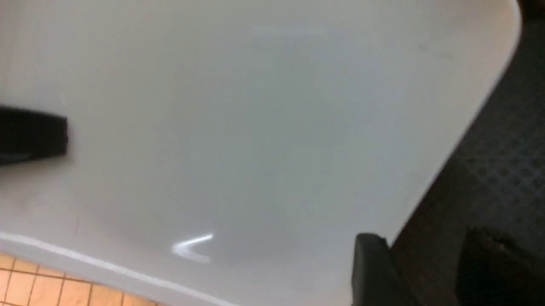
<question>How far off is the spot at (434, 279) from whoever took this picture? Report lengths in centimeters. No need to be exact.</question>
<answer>31</answer>
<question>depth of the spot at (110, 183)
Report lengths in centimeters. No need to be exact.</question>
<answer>23</answer>
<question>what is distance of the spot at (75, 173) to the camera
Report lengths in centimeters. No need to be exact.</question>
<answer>23</answer>
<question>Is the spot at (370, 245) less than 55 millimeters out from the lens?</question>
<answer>Nope.</answer>
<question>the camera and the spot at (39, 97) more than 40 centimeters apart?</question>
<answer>Nope.</answer>
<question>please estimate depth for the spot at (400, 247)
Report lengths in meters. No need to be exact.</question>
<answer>0.32</answer>
